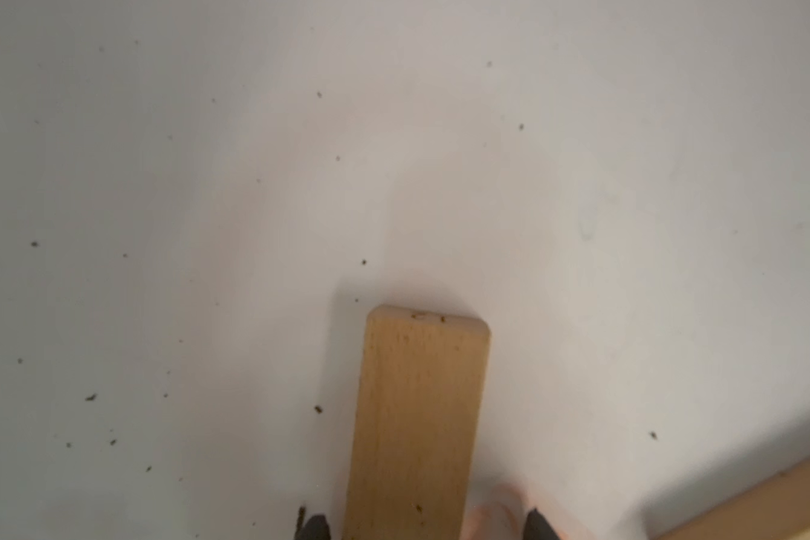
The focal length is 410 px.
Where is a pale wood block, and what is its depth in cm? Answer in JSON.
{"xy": [424, 355], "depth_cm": 8.4}
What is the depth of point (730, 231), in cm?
8.8
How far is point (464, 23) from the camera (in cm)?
8.6
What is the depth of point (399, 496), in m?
0.088
